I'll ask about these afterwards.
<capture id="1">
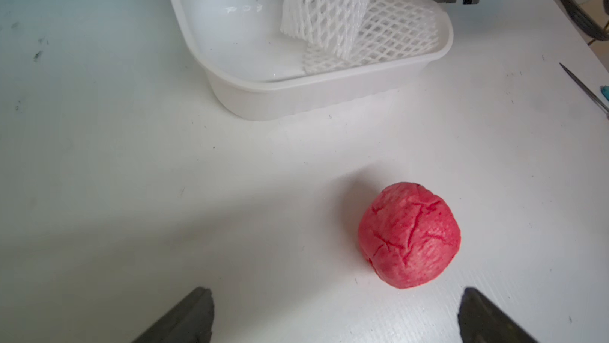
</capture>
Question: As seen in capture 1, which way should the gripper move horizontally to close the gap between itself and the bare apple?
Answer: right

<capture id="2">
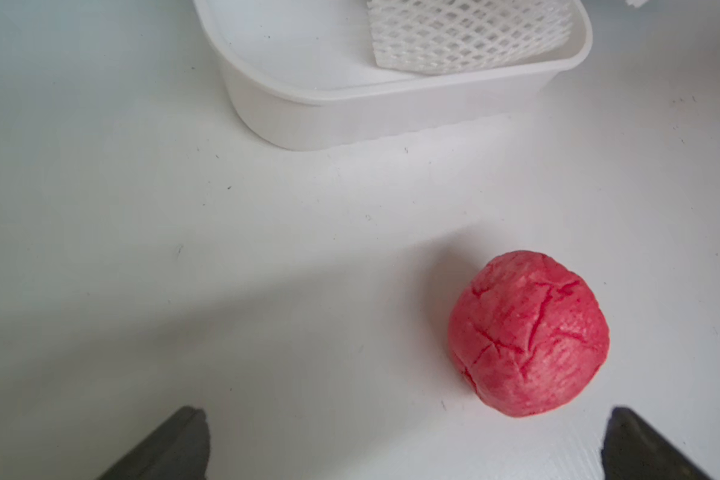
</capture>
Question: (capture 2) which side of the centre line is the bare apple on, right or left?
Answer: right

